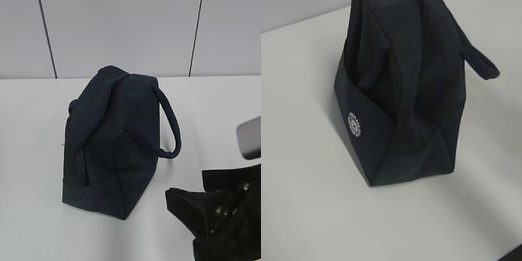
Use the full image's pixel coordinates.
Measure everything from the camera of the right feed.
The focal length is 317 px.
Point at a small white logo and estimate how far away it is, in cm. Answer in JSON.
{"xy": [353, 124], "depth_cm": 42.0}
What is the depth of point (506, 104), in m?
0.510
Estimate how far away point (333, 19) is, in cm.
65.4
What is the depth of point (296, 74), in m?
0.556
